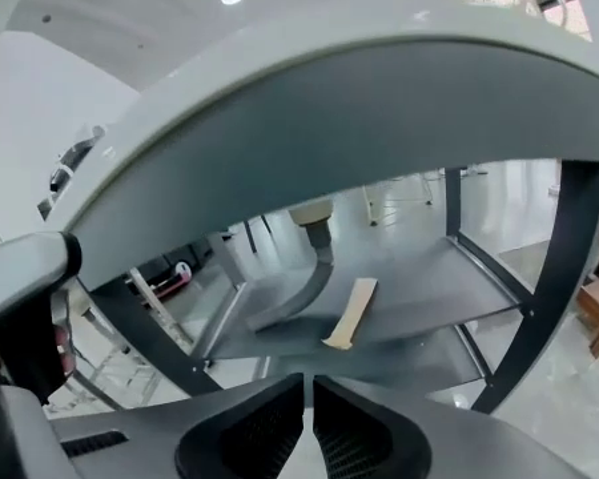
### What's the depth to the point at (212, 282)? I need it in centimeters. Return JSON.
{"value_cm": 106.1}

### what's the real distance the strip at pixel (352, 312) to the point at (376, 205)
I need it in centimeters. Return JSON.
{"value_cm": 111.4}

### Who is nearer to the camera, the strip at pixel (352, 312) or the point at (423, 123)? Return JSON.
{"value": "point at (423, 123)"}

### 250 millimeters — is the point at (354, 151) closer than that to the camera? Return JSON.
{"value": true}

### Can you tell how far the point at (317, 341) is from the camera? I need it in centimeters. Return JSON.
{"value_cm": 32.2}

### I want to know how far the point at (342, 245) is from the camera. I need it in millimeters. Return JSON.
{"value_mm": 943}

